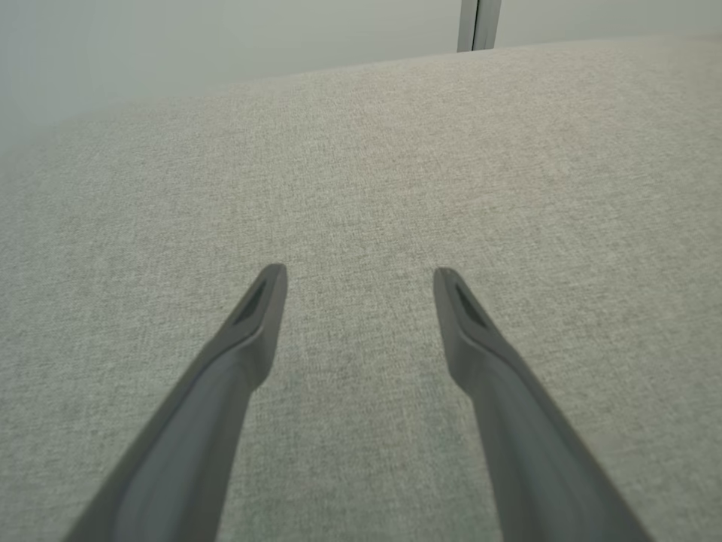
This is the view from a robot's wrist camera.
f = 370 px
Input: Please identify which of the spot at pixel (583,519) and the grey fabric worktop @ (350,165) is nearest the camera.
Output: The spot at pixel (583,519).
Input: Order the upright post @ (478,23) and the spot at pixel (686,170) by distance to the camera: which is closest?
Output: The spot at pixel (686,170).
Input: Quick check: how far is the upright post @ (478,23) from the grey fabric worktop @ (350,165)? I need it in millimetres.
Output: 649 millimeters.
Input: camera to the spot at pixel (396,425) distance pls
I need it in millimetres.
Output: 122 millimeters.
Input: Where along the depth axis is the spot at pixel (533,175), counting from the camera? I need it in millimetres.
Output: 194 millimeters.
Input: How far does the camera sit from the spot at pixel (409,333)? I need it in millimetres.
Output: 141 millimeters.
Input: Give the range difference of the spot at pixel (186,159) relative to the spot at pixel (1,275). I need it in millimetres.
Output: 57 millimeters.
